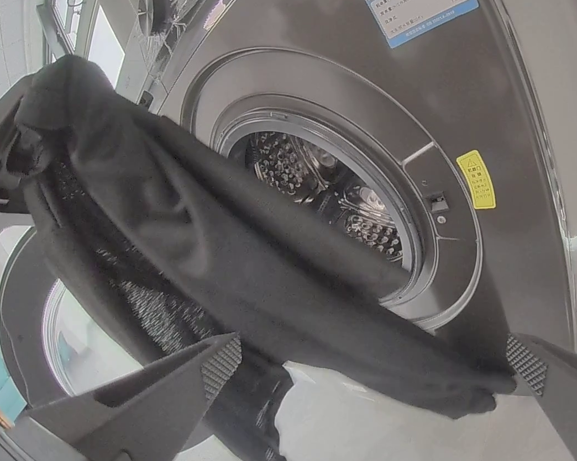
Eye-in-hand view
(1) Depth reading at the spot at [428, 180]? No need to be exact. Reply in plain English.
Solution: Depth: 0.22 metres.
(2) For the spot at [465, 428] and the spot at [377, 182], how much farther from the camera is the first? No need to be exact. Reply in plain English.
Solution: Around 0.16 metres deeper.
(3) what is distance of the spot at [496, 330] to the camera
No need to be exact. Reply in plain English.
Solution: Depth: 0.29 metres.
